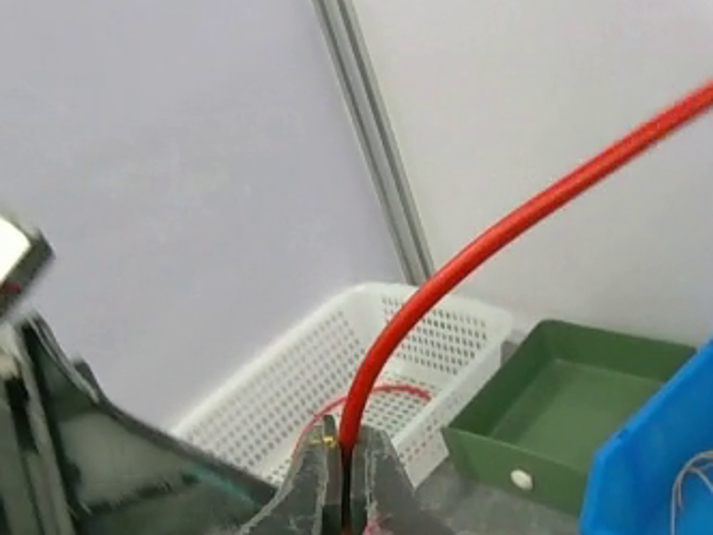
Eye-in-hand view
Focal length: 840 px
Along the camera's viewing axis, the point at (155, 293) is 87.2 centimeters out.
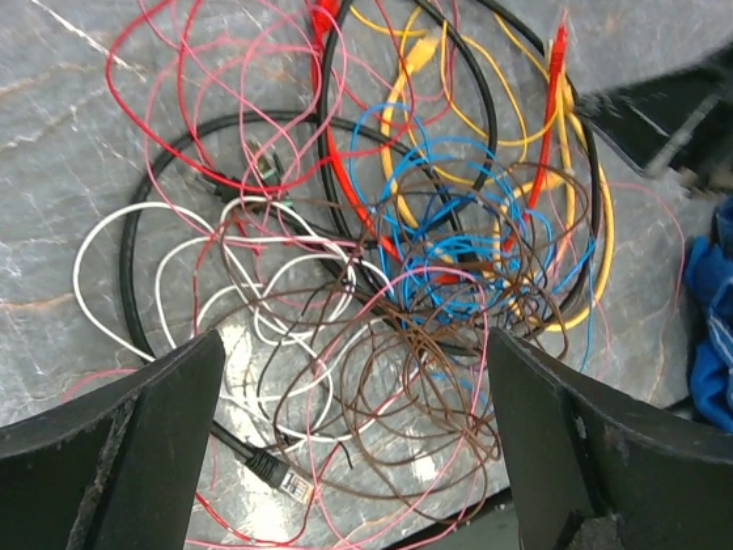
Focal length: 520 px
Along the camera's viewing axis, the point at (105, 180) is 25.3 centimeters out.
